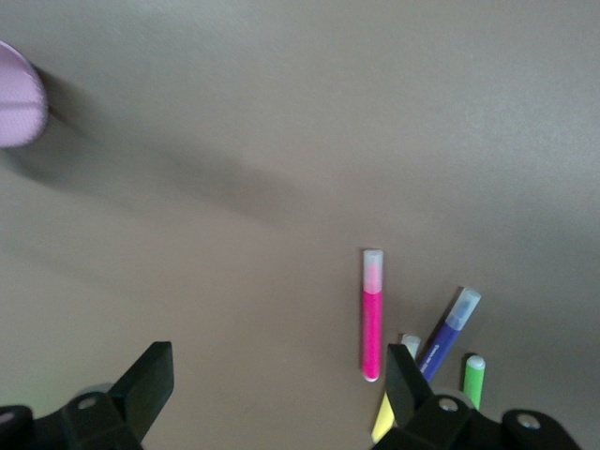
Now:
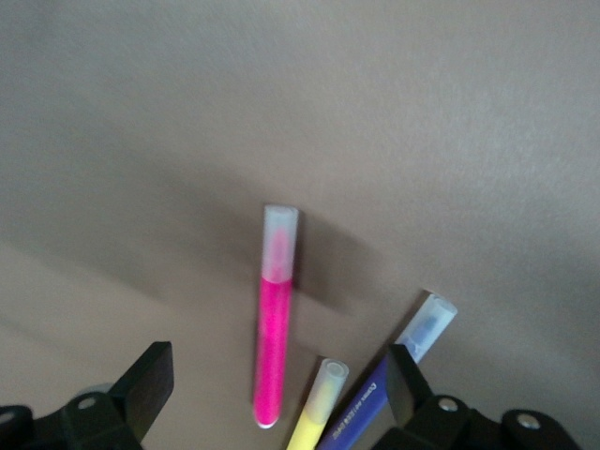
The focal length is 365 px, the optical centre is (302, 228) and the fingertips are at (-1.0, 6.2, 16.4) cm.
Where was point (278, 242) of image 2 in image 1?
[373, 271]
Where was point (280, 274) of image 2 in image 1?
[375, 288]
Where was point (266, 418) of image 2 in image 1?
[372, 375]
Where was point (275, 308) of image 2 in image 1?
[374, 308]
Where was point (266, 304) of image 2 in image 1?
[368, 306]
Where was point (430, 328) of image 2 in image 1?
[466, 308]
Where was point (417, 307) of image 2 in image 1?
[457, 296]
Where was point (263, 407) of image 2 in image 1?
[369, 368]
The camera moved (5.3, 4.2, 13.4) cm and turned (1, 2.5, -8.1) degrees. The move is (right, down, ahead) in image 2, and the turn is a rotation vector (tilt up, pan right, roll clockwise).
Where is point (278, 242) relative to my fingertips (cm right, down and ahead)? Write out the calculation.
In image 1: (373, 271)
Lens distortion: small
Corrected for the turn = (373, 271) rotated by (-1, -2.5, 8.1) degrees = (350, 286)
Parallax in x = 350 − 278 = 72 px
Pixels from centre = 350 − 302 = 48 px
Depth = (focal length × move right − pixels from centre × move ahead) / parallax = (365 × 5.3 − 48 × 13.4) / 72 = (1934.5 − 643.2) / 72 = 1291.3 / 72 = 17.9 cm
Right of the camera = (x − centre x) × depth / focal length = (278 − 302) × 17.9 / 365 = -1.2 cm
Down from the camera = (y − centre y) × depth / focal length = (242 − 228) × 17.9 / 365 = 0.7 cm
From the fingertips = (right, down, depth) − fingertips = (-1.2, 0.7, 17.9) − (-1.0, 6.2, 16.4) = (-0.2, -5.5, 1.5) cm
Between the fingers? no
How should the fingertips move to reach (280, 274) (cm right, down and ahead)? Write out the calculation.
In image 1: (375, 288)
Lens distortion: small
Corrected for the turn = (375, 288) rotated by (-1, -2.5, 8.1) degrees = (349, 303)
Parallax in x = 349 − 280 = 69 px
Pixels from centre = 349 − 302 = 47 px
Depth = (focal length × move right − pixels from centre × move ahead) / parallax = (365 × 5.3 − 47 × 13.4) / 69 = (1934.5 − 629.8) / 69 = 1304.7 / 69 = 18.9 cm
Right of the camera = (x − centre x) × depth / focal length = (280 − 302) × 18.9 / 365 = -1.1 cm
Down from the camera = (y − centre y) × depth / focal length = (274 − 228) × 18.9 / 365 = 2.4 cm
From the fingertips = (right, down, depth) − fingertips = (-1.1, 2.4, 18.9) − (-1.0, 6.2, 16.4) = (-0.1, -3.8, 2.5) cm
Between the fingers? no
